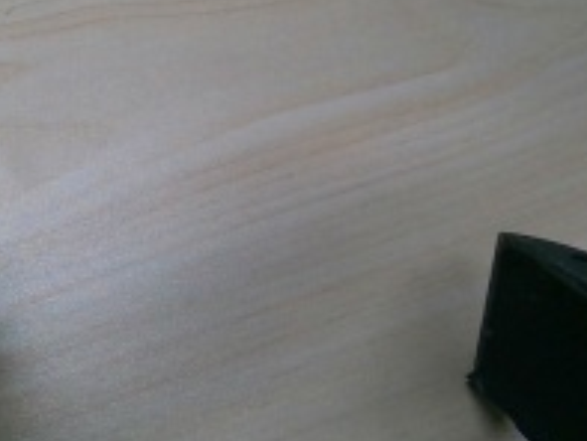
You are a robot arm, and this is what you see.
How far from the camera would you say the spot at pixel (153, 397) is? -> 10.6 cm
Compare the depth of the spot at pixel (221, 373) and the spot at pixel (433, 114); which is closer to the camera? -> The spot at pixel (221, 373)
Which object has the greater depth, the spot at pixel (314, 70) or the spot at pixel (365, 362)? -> The spot at pixel (314, 70)
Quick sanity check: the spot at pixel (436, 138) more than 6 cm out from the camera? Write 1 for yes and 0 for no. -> 1
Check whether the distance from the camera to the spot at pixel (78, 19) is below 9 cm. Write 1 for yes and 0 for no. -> 0
